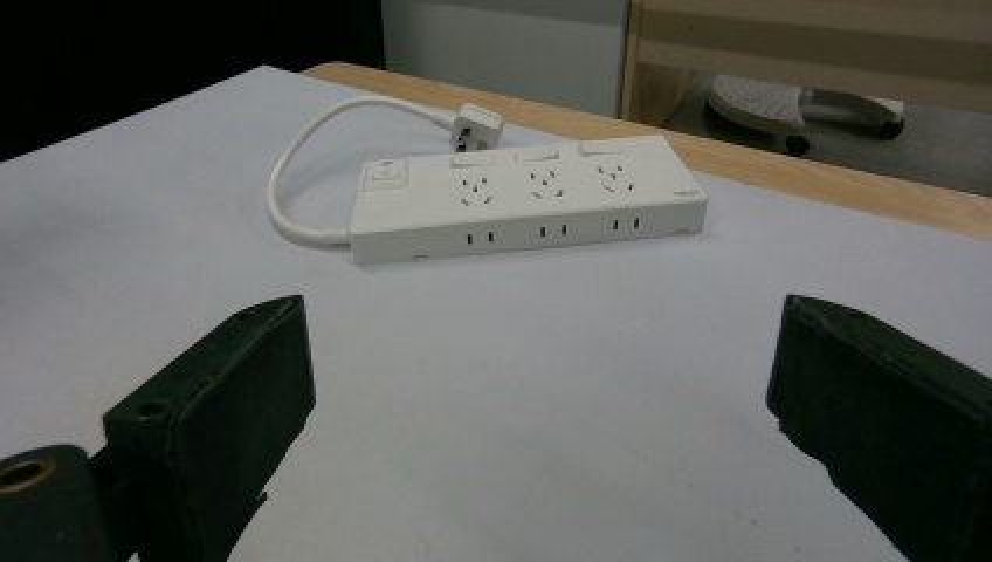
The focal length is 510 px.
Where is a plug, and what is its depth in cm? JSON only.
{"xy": [476, 129], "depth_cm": 37.6}
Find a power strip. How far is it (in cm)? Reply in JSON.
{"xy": [588, 193], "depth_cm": 30.8}
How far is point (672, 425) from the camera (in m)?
0.213
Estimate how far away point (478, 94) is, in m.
0.559
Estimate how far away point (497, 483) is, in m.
0.198
